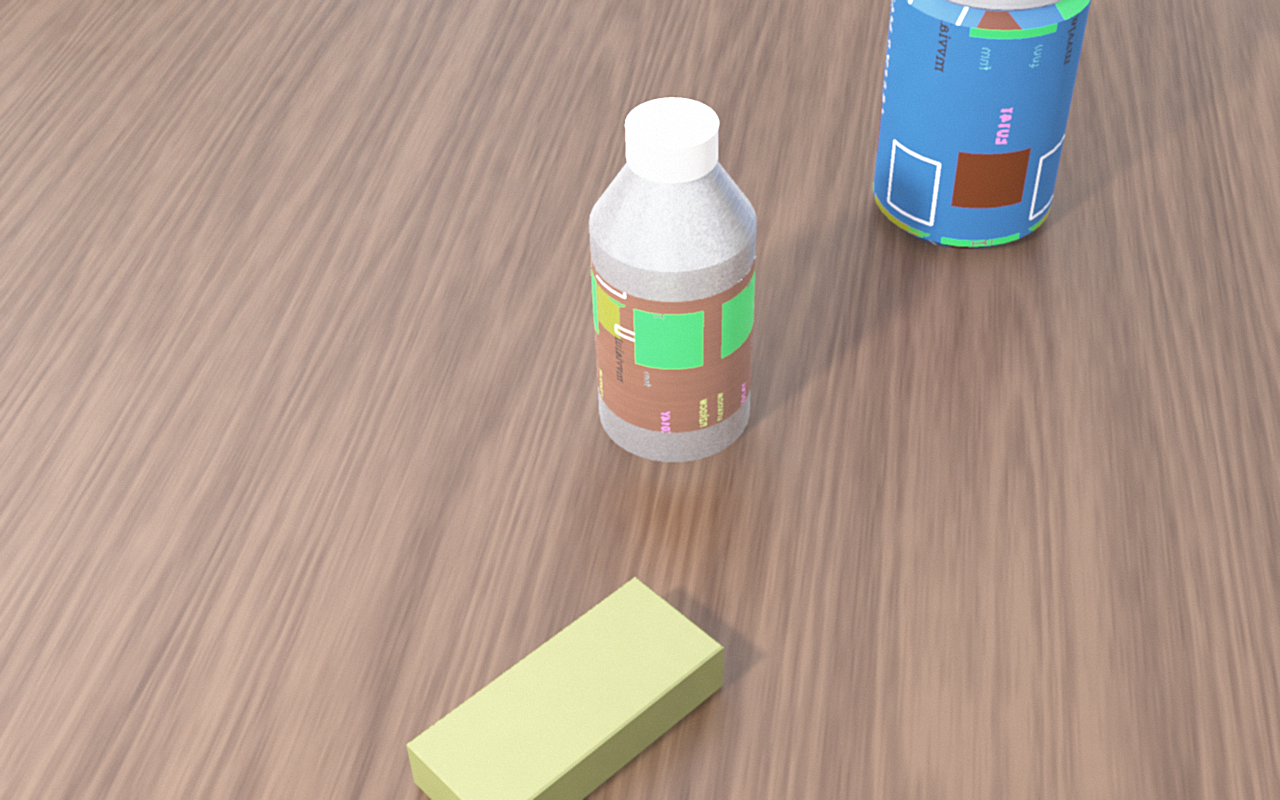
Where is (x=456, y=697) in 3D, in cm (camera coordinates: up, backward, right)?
(-9.4, -48.8, -5.8)

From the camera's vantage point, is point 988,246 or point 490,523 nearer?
point 490,523

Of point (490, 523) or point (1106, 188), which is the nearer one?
point (490, 523)

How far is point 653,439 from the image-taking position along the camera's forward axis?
0.557 meters

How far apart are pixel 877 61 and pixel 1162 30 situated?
0.149 meters

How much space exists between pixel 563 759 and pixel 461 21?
0.475m

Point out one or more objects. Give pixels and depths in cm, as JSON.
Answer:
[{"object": "bottle", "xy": [673, 289], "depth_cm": 50.9}]

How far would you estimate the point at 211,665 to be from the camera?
500 millimetres

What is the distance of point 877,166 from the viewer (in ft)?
2.169

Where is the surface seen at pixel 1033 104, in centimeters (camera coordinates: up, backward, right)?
(11.5, -60.1, 15.4)

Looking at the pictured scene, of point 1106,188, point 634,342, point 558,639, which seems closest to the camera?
point 558,639

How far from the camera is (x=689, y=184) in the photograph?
499 millimetres

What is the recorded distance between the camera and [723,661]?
0.480 metres

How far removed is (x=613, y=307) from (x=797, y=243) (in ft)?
0.518

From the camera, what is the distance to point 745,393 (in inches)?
22.14

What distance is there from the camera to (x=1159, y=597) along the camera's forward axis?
1.679ft

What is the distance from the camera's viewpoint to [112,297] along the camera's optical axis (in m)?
0.641

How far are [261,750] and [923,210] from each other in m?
0.343
